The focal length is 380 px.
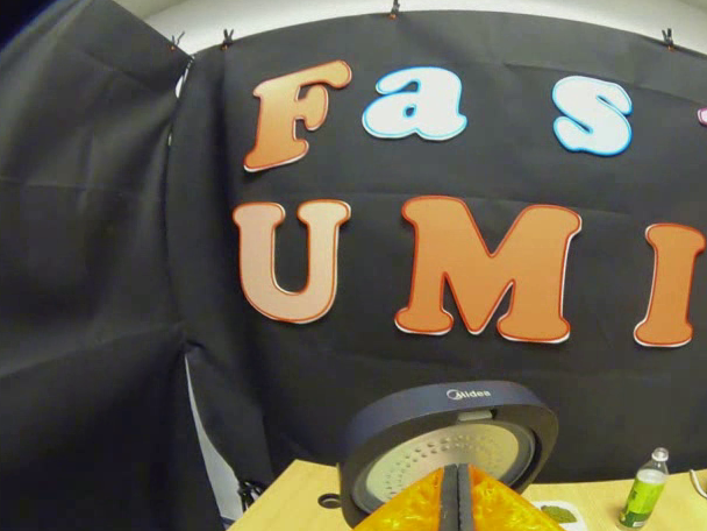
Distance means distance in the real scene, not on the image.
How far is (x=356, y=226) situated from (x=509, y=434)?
2.015 feet

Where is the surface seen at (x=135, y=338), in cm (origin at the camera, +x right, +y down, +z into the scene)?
(-58.4, 18.4, 83.9)

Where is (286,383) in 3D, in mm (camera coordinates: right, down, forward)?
(-191, 345, 938)

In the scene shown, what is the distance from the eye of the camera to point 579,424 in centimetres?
65.5

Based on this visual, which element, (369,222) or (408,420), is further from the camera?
(369,222)

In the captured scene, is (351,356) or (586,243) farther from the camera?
(351,356)

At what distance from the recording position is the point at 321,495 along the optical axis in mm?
684

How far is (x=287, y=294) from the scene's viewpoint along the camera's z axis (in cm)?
90.4

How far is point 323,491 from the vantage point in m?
0.70

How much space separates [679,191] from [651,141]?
0.15 m

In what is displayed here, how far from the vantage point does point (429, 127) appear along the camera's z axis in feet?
2.60

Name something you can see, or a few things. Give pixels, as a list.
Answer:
- raised lid [448, 432]

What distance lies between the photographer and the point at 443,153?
2.551ft

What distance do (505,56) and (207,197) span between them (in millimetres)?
894

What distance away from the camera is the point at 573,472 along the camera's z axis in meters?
0.65

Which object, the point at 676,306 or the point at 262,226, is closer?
the point at 676,306

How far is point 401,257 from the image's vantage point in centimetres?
79.8

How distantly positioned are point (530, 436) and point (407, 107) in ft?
2.64
